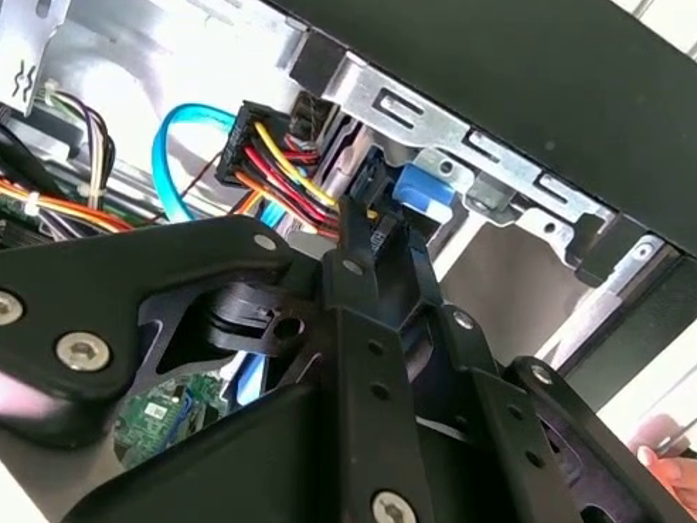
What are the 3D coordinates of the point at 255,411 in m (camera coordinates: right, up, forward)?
(-0.013, -0.022, 0.079)

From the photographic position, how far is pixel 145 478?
0.06 meters

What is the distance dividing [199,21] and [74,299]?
0.07m

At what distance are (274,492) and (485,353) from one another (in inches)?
2.44

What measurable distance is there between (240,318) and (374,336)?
2.9 centimetres

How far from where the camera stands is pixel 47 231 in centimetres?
30.6

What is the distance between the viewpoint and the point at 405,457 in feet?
0.24

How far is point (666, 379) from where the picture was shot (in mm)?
398

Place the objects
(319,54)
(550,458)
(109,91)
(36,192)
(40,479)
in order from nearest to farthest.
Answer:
(40,479)
(550,458)
(319,54)
(36,192)
(109,91)

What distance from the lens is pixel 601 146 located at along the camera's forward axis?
5.29 inches

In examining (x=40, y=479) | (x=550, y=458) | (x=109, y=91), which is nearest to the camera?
(x=40, y=479)

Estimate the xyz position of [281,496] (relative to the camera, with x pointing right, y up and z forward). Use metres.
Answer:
(-0.008, -0.029, 0.068)

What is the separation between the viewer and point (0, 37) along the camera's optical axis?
0.22 m

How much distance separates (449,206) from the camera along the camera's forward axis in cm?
15.3

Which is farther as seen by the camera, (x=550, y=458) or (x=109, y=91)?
(x=109, y=91)

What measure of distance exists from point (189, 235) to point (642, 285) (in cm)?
12.4

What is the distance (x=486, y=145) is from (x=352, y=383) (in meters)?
0.08

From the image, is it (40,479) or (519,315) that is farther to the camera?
(519,315)

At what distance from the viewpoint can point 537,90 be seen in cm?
12.8

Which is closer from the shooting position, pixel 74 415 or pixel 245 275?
pixel 74 415

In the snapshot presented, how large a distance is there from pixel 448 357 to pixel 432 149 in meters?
0.06

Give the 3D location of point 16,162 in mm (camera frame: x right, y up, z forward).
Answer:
(-128, 38, 213)

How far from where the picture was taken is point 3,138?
20.5cm
